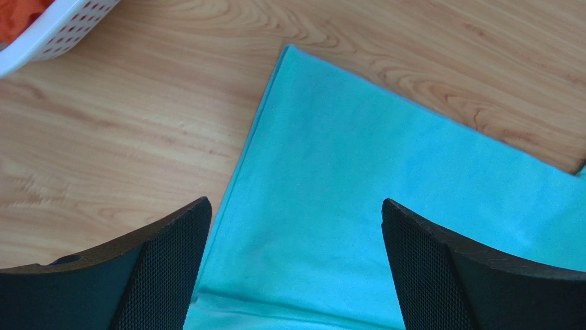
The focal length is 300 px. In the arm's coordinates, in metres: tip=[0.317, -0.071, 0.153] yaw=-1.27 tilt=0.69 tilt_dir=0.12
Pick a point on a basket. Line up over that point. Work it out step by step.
Basket: at (70, 17)
Where the gripper would land: (275, 158)
Offset right in the image: about -0.124 m
Offset up in the image: about 0.098 m
Image right, in the arm's axes = (cos(yaw), sin(yaw)) = (cos(-1.27), sin(-1.27)) = (0.296, -0.955)
Image up, in the arm's axes = (-sin(yaw), cos(yaw)) = (0.955, 0.296)
Move = offset right * image right + offset up * image up = -0.124 * (0.296, -0.955) + 0.098 * (0.955, 0.296) = (0.057, 0.147) m
New position = tip + move = (0.317, -0.071) + (0.057, 0.147) = (0.374, 0.076) m
Distance to move = sqrt(0.057^2 + 0.147^2) = 0.158 m
Lined up before the move (within 0.02 m)? 0.158 >= 0.02, so no
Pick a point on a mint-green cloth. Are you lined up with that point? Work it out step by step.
Mint-green cloth: at (349, 148)
Where the gripper would land: (275, 158)
Offset right in the image: about 0.074 m
Offset up in the image: about 0.009 m
Image right, in the arm's axes = (cos(yaw), sin(yaw)) = (cos(-1.27), sin(-1.27)) = (0.296, -0.955)
Image up, in the arm's axes = (-sin(yaw), cos(yaw)) = (0.955, 0.296)
Move = offset right * image right + offset up * image up = 0.074 * (0.296, -0.955) + 0.009 * (0.955, 0.296) = (0.030, -0.068) m
New position = tip + move = (0.317, -0.071) + (0.030, -0.068) = (0.347, -0.139) m
Distance to move = sqrt(0.030^2 + (-0.068)^2) = 0.074 m
Lined up (within 0.02 m)? 0.074 >= 0.02, so no
